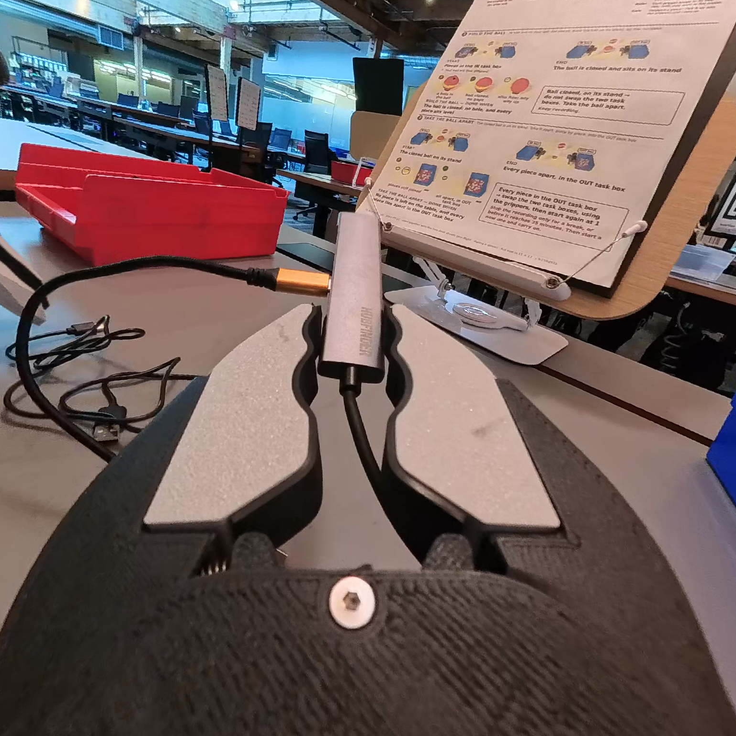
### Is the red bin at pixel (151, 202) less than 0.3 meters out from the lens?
No.

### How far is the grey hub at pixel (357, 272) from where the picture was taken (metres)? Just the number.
0.156

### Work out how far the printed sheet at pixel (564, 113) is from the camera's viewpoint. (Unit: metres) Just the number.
0.390

